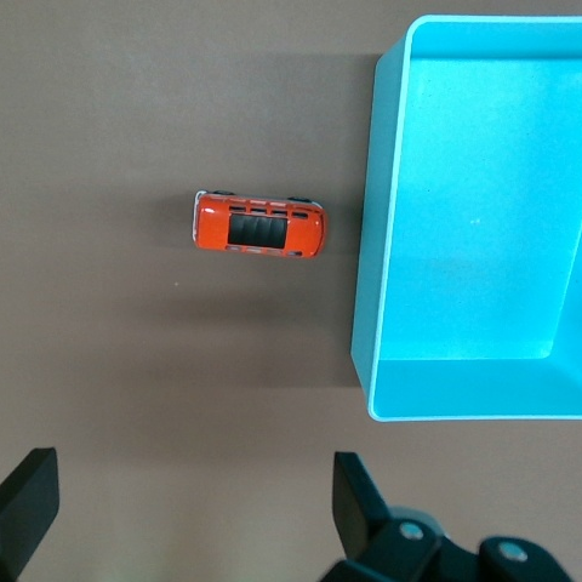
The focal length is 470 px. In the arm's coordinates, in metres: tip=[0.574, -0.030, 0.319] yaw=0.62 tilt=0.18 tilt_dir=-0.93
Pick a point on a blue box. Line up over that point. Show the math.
Blue box: pixel (485, 309)
Going straight down, the gripper lands at: (215, 258)
Gap right in the image ≈ 0.285 m
Gap up in the image ≈ -0.059 m
Image right, in the arm's axes = (cos(yaw), sin(yaw)) = (cos(0.62), sin(0.62)) = (0.814, 0.581)
Image up, in the arm's axes = (-sin(yaw), cos(yaw)) = (-0.581, 0.814)
Move = gap right × image right + gap up × image up = 0.285 × (0.814, 0.581) + (-0.059) × (-0.581, 0.814) = (0.266, 0.118) m
New position = tip + move = (0.574, -0.030) + (0.266, 0.118) = (0.840, 0.088) m
Distance to move = √(0.266² + 0.118²) = 0.291 m
Lined up already (within 0.02 m)? 0.291 ≥ 0.02, so no
